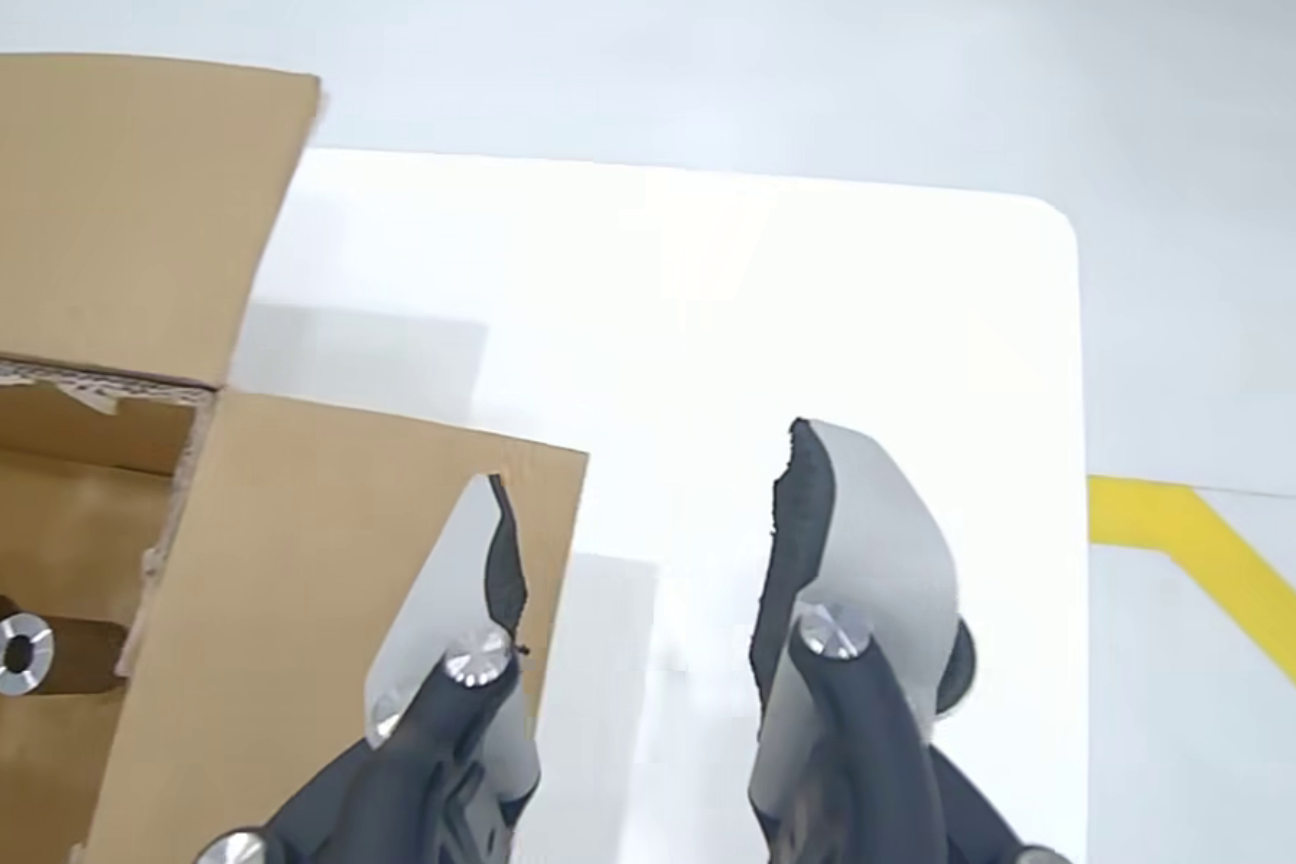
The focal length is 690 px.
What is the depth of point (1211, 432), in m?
0.960
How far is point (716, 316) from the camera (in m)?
0.392
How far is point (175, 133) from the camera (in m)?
0.231
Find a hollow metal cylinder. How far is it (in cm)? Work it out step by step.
Position in the image: (33, 654)
Edge pixels: (47, 692), (57, 617)
Apparent span = sqrt((57 - 47)^2 + (692 - 617)^2) = 76 px
Physical span ≈ 3.4 cm
Distance from the camera = focal length * physical span / apparent span = 690 * 3.4 / 76 = 30.9 cm
